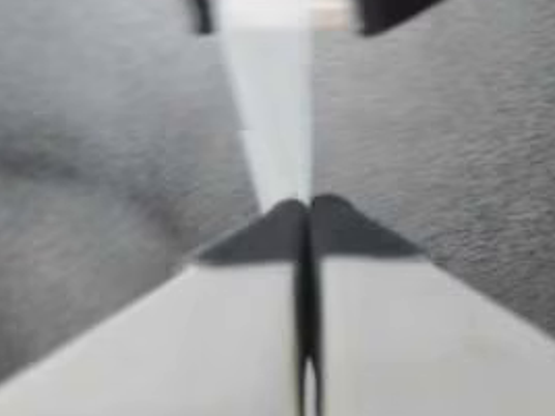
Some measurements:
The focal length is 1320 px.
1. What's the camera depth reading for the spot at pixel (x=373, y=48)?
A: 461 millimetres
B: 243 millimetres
B
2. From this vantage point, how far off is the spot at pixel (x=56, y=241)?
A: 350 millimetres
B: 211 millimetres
A
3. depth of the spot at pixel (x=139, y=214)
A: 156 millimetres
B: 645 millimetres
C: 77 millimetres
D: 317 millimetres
D
